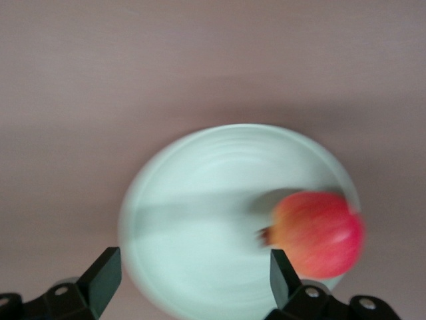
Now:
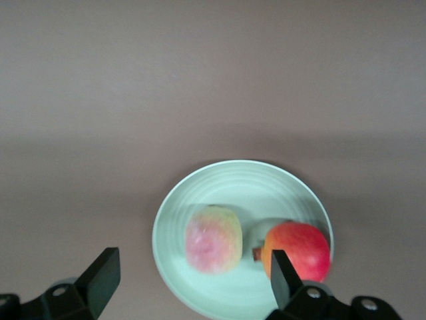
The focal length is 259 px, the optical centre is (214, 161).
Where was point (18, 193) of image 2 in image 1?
out of view
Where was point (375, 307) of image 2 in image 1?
on the gripper
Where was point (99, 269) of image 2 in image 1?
on the gripper
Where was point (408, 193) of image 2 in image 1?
out of view
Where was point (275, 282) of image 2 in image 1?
on the gripper
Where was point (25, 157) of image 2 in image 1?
out of view
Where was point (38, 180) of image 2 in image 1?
out of view
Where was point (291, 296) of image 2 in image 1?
on the gripper
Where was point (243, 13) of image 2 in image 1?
out of view
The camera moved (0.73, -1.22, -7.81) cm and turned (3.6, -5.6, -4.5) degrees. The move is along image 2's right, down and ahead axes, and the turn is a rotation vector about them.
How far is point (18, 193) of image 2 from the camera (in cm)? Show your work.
Match in image 1: out of view, so can't triangulate
Depth by eye ≈ 37.0 cm
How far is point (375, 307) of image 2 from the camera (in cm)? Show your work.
Match in image 1: it moves with the camera, so can't triangulate
Depth by eye ≈ 9.3 cm
